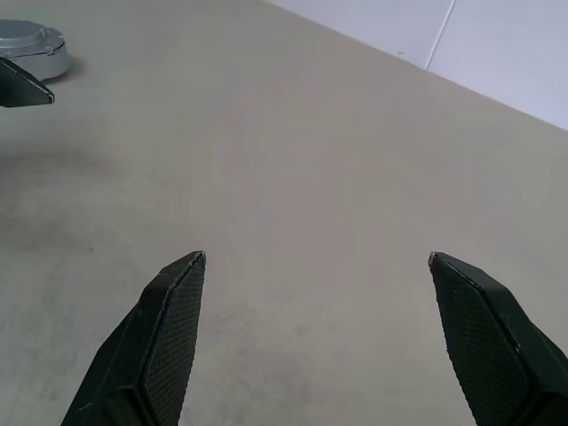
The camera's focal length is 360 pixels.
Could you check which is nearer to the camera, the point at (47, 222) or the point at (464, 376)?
the point at (464, 376)
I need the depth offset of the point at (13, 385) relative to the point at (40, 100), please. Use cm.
around -5.3 centimetres
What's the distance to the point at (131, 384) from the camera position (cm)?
around 6.1 centimetres
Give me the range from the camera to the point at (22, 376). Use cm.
around 15.3 centimetres
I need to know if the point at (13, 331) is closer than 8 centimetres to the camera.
no
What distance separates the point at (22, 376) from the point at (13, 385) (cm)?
around 0.4 centimetres
